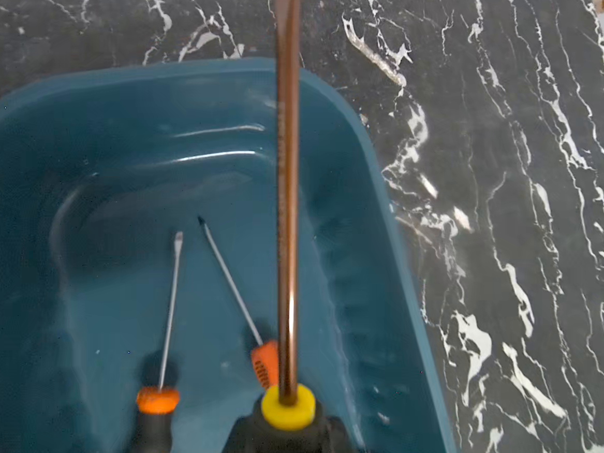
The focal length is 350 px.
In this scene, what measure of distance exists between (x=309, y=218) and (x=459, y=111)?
0.492 feet

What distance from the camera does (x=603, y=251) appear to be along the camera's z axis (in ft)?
0.989

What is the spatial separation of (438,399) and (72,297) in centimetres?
17.7

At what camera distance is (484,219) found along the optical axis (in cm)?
26.2

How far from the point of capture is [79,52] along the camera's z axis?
0.610 feet

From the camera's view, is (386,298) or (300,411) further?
(386,298)

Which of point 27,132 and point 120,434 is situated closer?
point 27,132

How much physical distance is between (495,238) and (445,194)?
0.171ft

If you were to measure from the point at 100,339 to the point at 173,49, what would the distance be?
15.5cm

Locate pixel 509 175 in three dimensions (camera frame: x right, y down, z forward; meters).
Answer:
(0.161, -0.037, 0.278)

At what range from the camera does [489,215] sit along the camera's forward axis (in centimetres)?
26.4

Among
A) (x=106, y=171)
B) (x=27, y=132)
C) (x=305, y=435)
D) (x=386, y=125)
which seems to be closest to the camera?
(x=305, y=435)

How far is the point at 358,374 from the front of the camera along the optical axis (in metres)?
0.199

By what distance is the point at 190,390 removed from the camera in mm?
175

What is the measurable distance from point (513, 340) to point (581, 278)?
89 millimetres

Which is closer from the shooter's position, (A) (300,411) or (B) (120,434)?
(A) (300,411)

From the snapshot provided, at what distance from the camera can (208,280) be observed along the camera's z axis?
0.187 meters

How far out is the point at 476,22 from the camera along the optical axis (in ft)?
0.955

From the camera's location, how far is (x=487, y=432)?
0.774 ft

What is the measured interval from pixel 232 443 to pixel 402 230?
0.191m

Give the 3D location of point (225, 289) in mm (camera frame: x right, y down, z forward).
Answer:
(-43, 32, 189)

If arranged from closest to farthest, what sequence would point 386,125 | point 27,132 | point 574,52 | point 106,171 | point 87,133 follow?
point 27,132, point 87,133, point 106,171, point 386,125, point 574,52

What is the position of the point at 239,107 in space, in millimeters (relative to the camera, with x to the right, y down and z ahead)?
(-32, -56, 177)
